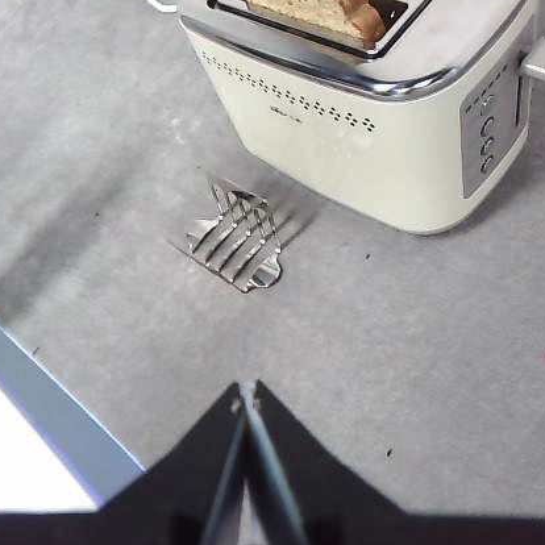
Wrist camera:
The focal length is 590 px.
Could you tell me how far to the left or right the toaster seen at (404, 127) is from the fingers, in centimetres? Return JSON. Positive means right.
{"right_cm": 9.8}
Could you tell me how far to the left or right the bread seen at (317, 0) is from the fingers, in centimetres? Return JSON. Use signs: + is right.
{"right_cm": 4.3}
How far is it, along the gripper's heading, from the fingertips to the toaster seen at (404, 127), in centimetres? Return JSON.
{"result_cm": 27.6}
